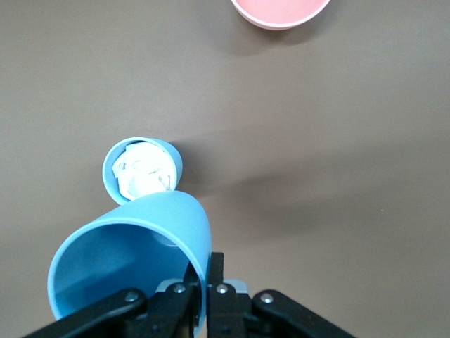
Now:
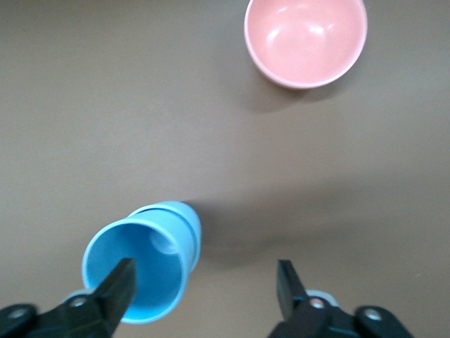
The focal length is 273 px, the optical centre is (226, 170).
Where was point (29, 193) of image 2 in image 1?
[24, 135]
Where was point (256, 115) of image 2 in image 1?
[236, 58]
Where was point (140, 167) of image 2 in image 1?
[127, 110]
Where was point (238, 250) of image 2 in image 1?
[220, 186]
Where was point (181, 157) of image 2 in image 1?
[164, 100]
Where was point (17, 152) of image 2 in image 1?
[8, 96]
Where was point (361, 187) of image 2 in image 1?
[334, 128]
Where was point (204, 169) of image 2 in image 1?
[187, 111]
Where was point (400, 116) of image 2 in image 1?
[376, 58]
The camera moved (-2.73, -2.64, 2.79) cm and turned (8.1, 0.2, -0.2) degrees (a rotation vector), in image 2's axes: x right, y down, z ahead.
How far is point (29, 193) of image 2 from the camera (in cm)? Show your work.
In image 1: (24, 135)
Lens distortion: small
Corrected for the turn = (24, 135) rotated by (-8.1, -0.2, 0.2) degrees = (24, 173)
Disparity in y = 173 - 193 = -20 px
Pixels from centre = 173 - 170 = 3 px
Depth = (focal length * move down - pixels from centre * move ahead) / disparity = (273 * (-2.64) - 3 * 2.79) / (-20) = (-720.72 - 8.37) / (-20) = -729.09 / (-20) = 36.5 cm
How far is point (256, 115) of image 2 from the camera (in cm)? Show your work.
In image 1: (236, 58)
Lens distortion: small
Corrected for the turn = (236, 58) rotated by (-8.1, -0.2, 0.2) degrees = (235, 101)
Disparity in x = 235 - 256 = -21 px
Pixels from centre = 235 - 226 = 9 px
Depth = (focal length * move right - pixels from centre * move ahead) / disparity = (273 * (-2.73) - 9 * 2.79) / (-21) = (-745.29 - 25.11) / (-21) = -770.4 / (-21) = 36.7 cm
